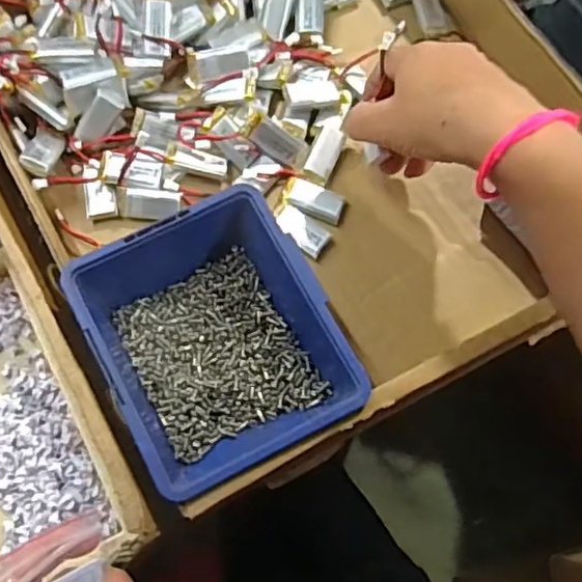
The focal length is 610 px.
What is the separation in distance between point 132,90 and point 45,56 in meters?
0.059

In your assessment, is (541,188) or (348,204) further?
(348,204)

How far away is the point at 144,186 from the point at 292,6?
176 mm

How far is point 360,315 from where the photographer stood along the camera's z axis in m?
0.395

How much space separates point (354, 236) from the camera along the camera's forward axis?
419mm

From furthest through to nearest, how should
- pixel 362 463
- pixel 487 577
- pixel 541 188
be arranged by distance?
pixel 362 463
pixel 487 577
pixel 541 188

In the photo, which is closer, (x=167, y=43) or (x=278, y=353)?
(x=278, y=353)

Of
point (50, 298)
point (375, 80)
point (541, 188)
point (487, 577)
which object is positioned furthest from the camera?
point (487, 577)

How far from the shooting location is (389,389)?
33.0 centimetres

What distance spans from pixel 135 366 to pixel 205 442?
0.196ft

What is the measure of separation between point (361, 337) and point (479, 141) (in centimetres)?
13.4

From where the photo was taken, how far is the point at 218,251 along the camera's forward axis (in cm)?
37.7

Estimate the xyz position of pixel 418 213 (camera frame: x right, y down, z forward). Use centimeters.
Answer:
(8.4, -5.2, 43.0)

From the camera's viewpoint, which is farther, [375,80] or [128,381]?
[375,80]

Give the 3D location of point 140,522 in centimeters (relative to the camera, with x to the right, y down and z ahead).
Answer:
(-7.5, 11.6, 29.5)

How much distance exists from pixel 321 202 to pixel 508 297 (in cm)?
13.4

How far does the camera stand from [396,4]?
1.593ft

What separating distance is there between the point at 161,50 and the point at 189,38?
22 millimetres

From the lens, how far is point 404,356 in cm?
38.5

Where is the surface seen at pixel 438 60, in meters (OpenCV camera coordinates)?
(0.076, -0.121, 0.344)

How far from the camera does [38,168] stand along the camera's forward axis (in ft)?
1.231

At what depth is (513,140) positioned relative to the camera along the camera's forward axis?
0.303 metres

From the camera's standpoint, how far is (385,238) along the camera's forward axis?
0.421 metres
